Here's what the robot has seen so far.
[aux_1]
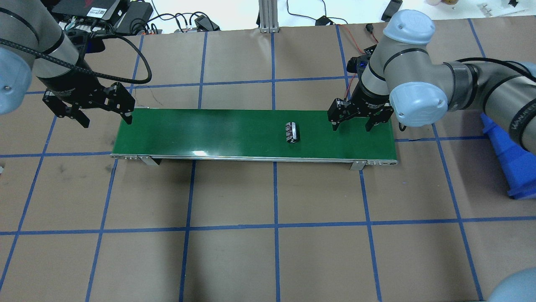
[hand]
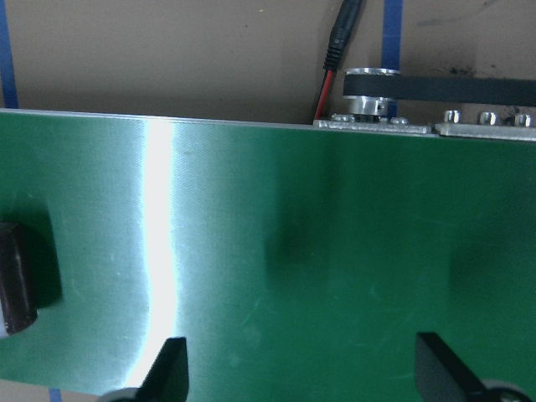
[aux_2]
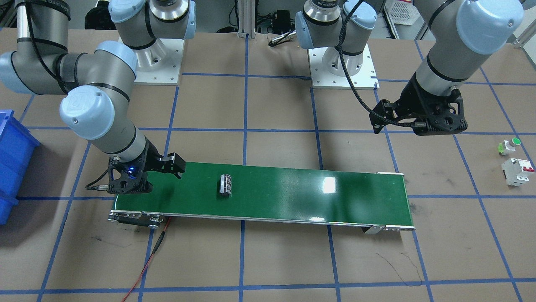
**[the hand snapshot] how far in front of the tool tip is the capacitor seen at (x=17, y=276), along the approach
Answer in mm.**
30 mm

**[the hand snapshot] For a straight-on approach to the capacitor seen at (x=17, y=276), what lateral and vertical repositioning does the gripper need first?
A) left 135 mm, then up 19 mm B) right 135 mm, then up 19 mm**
A

